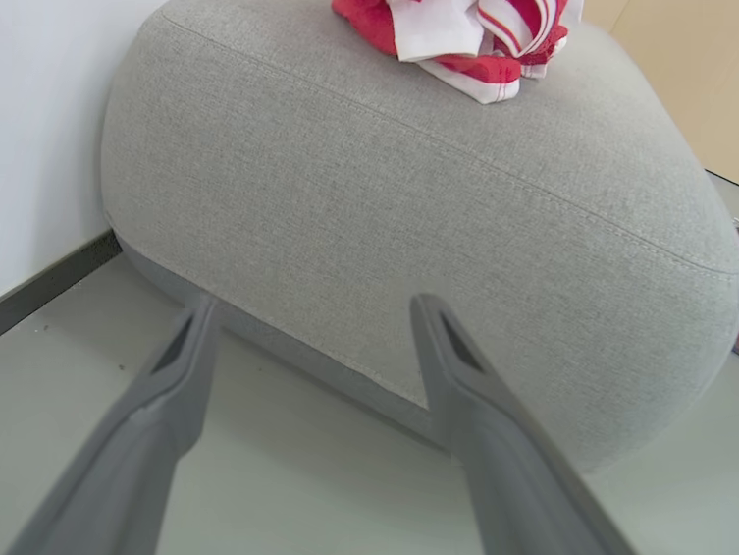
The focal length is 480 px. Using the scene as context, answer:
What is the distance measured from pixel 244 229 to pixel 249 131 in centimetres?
8.5

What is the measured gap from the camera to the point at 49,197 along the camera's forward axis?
441mm

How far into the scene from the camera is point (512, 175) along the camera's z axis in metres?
0.336

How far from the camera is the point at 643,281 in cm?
33.8

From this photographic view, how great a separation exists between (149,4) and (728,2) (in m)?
1.867

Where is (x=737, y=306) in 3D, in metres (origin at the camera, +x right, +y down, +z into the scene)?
(0.263, 0.021, 0.356)

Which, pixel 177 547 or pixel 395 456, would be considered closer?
pixel 177 547

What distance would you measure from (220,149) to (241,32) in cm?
9.2

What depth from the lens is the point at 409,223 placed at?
0.353 metres

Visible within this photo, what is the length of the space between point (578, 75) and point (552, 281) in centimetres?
24.2

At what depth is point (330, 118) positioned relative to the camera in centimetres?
34.1

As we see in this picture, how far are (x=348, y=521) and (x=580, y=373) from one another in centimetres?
25.1

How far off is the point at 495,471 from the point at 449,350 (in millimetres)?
23

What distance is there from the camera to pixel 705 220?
1.165ft

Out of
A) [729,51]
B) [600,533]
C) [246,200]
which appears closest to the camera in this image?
[600,533]

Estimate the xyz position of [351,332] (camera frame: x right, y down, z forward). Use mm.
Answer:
(-14, 48, 423)

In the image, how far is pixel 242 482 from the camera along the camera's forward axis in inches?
17.66

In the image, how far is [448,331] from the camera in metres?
0.094

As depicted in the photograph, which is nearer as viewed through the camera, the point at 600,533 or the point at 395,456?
the point at 600,533

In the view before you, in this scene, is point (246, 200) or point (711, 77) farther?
point (711, 77)

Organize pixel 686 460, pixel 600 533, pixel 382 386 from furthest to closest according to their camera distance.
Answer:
pixel 686 460 → pixel 382 386 → pixel 600 533

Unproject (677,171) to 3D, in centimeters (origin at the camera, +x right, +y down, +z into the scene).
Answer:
(23.9, -8.2, 37.8)

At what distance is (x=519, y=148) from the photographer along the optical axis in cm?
34.0
